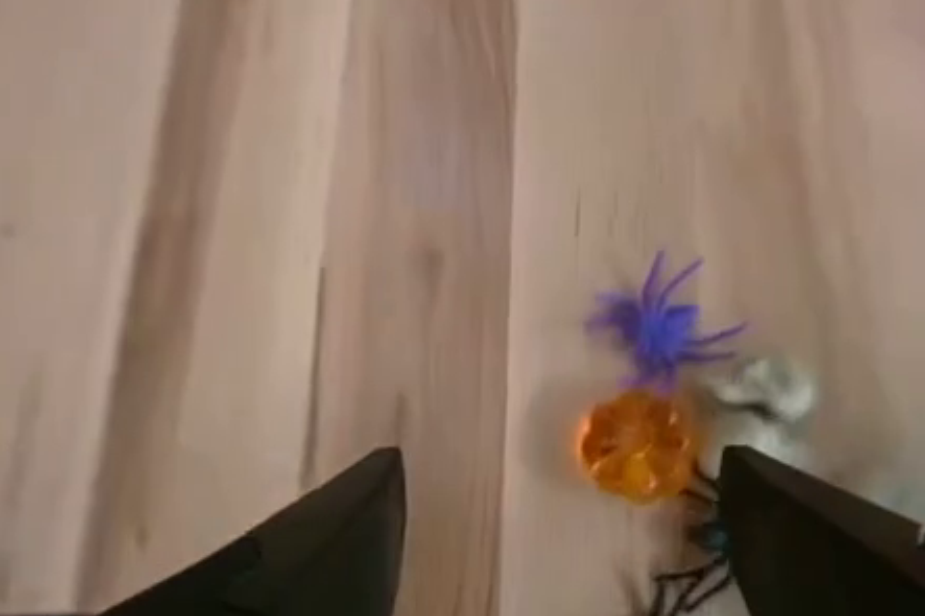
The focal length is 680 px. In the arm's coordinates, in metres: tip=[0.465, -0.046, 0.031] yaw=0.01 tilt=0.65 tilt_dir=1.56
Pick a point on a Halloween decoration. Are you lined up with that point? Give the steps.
Halloween decoration: pixel (673, 443)
Where the gripper would land, going straight down: (556, 495)
Offset right in the image: about 0.025 m
Offset up in the image: about 0.010 m
Image right, in the arm's axes = (cos(yaw), sin(yaw)) = (cos(0.01), sin(0.01)) = (1.000, 0.010)
Image up, in the arm's axes = (-sin(yaw), cos(yaw)) = (-0.010, 1.000)
Move = offset right * image right + offset up * image up = 0.025 * (1.000, 0.010) + 0.010 * (-0.010, 1.000) = (0.025, 0.010) m
Goal = tip + move = (0.465, -0.046) + (0.025, 0.010) = (0.490, -0.036) m
Distance to move = sqrt(0.025^2 + 0.010^2) = 0.027 m
Lined up (within 0.02 m)? 0.027 >= 0.02, so no
